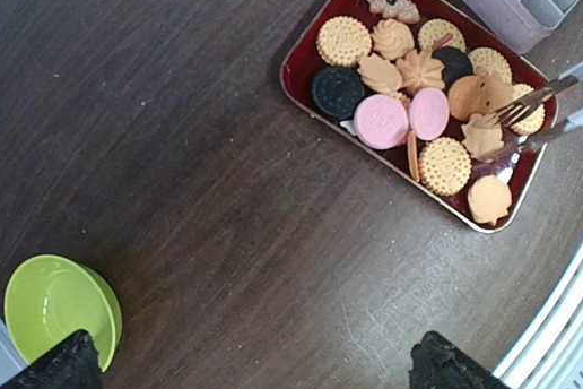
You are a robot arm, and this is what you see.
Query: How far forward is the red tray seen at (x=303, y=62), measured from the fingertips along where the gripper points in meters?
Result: Still 0.263 meters.
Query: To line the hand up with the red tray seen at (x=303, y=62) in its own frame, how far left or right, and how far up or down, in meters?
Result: Move 0.040 meters to the right and 0.033 meters up.
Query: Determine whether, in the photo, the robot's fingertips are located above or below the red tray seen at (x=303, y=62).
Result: In the photo, the robot's fingertips are below the red tray seen at (x=303, y=62).
